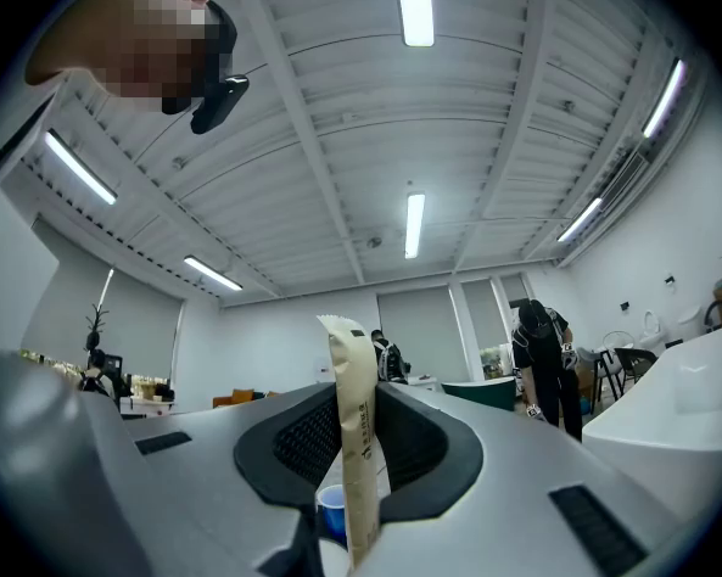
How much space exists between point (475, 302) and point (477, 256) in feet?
3.168

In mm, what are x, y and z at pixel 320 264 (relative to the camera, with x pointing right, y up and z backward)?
(-736, 436, -3320)

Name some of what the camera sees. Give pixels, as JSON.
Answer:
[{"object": "small blue plastic cup", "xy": [331, 504]}, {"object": "tall tan paper toothbrush packet", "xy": [348, 356]}]

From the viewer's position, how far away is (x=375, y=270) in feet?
12.180

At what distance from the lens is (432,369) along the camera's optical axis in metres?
3.160

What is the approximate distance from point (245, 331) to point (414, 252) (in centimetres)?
408.8

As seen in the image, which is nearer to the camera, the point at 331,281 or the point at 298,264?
the point at 298,264

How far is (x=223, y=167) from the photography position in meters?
1.431

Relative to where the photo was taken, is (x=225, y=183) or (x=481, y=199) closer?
(x=225, y=183)

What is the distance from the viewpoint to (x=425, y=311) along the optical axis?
3607 millimetres

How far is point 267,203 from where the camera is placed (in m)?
1.981

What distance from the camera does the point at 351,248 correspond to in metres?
2.695

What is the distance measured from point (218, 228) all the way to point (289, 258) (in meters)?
1.220

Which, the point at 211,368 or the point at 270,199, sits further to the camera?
the point at 211,368

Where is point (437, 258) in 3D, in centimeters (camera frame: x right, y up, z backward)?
(150.4, 59.0, -343.6)

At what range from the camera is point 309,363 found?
3456 mm

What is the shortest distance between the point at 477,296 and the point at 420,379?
82.63 inches

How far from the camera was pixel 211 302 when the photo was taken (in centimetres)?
398.0
